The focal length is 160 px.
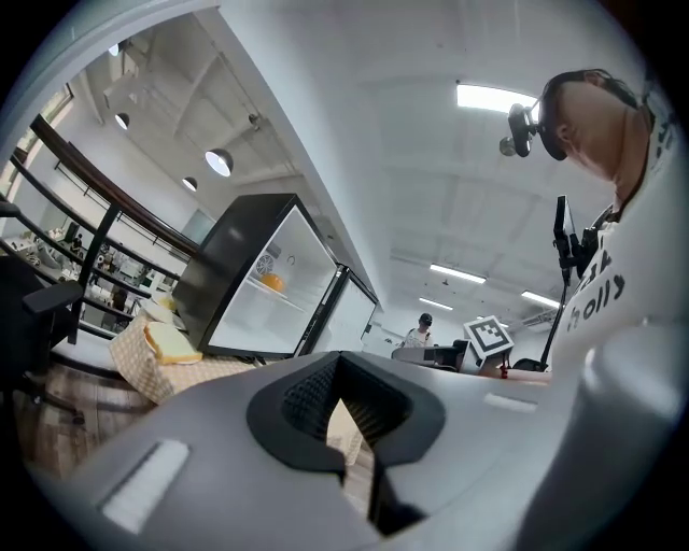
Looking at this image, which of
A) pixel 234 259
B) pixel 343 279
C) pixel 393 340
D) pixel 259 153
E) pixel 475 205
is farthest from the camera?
pixel 393 340

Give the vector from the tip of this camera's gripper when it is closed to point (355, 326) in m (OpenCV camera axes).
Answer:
(0.058, 0.230, 0.739)

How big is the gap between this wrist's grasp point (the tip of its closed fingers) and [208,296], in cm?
40.2

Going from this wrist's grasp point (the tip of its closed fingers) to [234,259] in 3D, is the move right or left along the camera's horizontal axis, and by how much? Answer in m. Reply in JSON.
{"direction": "left", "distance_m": 0.276}

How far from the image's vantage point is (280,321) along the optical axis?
2.234ft

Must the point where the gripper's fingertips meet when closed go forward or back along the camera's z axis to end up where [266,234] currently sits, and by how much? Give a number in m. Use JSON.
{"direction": "forward", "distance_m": 0.255}

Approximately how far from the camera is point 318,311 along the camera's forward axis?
2.196 feet

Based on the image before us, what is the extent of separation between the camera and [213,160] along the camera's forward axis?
1727mm

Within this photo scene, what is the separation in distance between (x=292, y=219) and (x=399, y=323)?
6.438 meters

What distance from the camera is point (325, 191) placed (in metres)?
1.655

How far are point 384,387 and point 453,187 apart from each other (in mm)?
3222

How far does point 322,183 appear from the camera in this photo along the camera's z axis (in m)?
1.562

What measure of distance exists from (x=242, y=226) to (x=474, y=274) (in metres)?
3.754

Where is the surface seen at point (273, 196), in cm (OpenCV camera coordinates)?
(-20.3, -22.8, 42.6)

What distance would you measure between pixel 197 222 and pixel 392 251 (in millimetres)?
6449

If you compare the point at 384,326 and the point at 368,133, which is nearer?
the point at 368,133

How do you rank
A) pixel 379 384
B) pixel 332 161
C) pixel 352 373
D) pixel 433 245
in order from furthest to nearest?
pixel 433 245 > pixel 332 161 > pixel 352 373 > pixel 379 384

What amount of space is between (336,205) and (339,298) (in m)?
1.503

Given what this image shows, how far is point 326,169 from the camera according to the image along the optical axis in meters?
1.532

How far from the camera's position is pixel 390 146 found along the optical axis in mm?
2130

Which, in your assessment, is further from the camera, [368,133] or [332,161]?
[368,133]

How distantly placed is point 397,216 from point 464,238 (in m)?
1.565

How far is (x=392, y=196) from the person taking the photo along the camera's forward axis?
300.1cm

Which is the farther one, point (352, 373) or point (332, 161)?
point (332, 161)

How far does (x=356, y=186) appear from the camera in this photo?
2119mm

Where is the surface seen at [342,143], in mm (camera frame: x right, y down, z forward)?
(-8, -1531, 1598)

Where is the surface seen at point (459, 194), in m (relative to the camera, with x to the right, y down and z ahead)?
(1.986, -1.380, 2.281)
